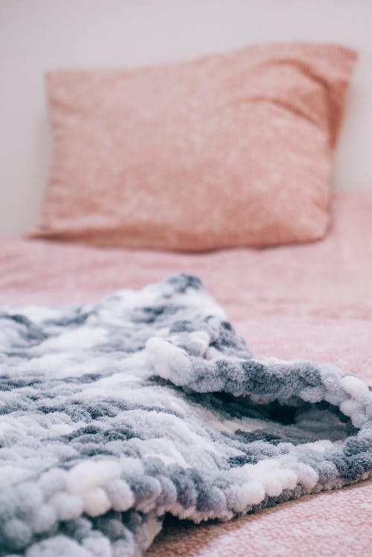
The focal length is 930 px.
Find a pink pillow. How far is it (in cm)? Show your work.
Position in the image: (196, 148)
Edges: (49, 180), (339, 122)
Size in the image = √((339 - 49)² + (180 - 122)²) = 296 px
Real size ≈ 64.0 cm
Depth = focal length × real size / size in the image = 930 × 64.0 / 296 = 201.1 cm
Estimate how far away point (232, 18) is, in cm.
222.2
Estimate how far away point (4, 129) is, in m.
2.48
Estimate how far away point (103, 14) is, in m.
2.35
